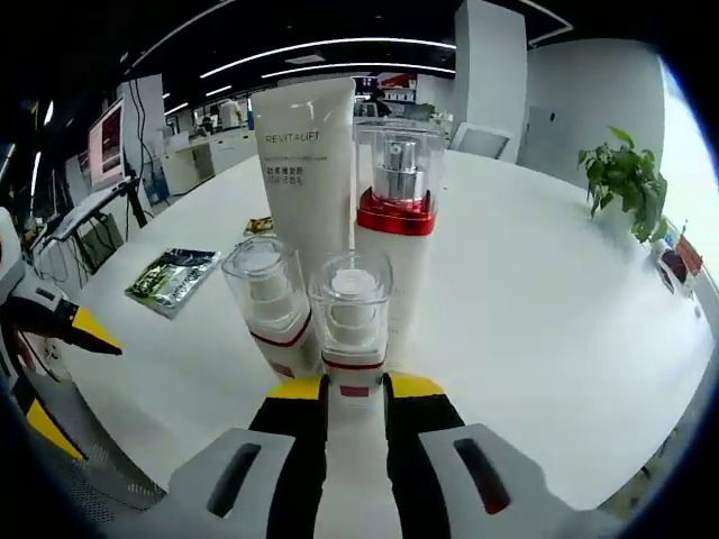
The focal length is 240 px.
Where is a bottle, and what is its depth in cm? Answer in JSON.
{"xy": [351, 286], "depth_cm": 7.8}
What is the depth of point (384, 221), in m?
0.106
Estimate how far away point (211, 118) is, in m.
3.582
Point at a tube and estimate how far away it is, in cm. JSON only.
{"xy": [303, 120], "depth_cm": 9.4}
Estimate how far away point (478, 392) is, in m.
0.155
